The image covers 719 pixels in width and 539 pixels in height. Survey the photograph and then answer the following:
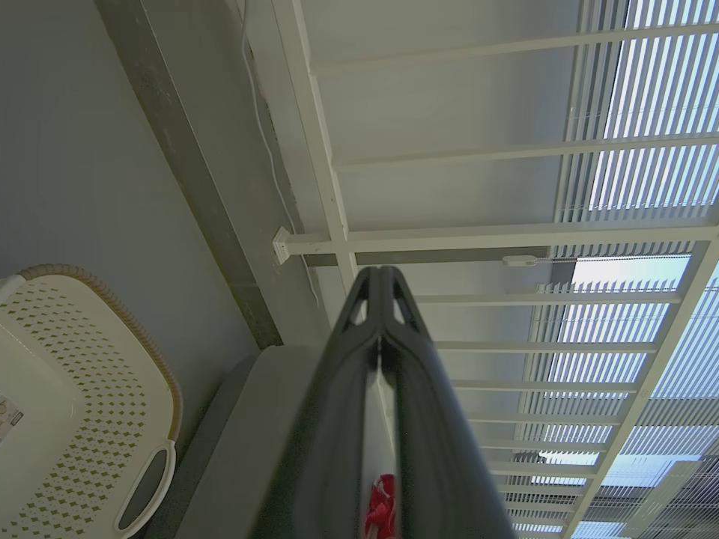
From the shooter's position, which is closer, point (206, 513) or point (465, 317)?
point (206, 513)

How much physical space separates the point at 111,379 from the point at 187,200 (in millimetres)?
354

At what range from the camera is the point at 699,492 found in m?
1.600

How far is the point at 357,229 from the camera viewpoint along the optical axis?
1139 millimetres

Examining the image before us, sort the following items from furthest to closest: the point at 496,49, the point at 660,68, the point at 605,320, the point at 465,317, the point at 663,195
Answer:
the point at 465,317, the point at 605,320, the point at 663,195, the point at 660,68, the point at 496,49

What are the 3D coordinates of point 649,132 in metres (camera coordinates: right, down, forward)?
(0.591, -0.280, 0.711)

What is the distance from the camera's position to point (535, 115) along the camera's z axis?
85.7 cm

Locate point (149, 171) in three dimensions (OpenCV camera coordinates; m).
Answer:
(-0.351, -0.165, 0.608)

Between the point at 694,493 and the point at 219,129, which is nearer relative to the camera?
the point at 219,129

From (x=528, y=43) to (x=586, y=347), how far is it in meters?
0.848

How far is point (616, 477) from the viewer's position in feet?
5.286

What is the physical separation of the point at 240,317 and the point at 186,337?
0.184 metres

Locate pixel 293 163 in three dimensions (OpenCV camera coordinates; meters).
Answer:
(-0.180, -0.293, 1.005)

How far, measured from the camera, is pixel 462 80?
83.4cm

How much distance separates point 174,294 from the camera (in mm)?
667

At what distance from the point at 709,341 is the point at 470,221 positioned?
0.827m

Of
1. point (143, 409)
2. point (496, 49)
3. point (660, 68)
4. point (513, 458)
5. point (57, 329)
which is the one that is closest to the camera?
point (57, 329)

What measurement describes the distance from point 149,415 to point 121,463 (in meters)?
0.058

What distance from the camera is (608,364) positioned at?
1.110m

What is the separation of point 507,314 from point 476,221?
312mm

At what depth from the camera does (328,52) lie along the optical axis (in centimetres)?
83.8

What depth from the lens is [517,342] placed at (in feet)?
3.525

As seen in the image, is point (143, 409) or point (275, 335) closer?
point (143, 409)
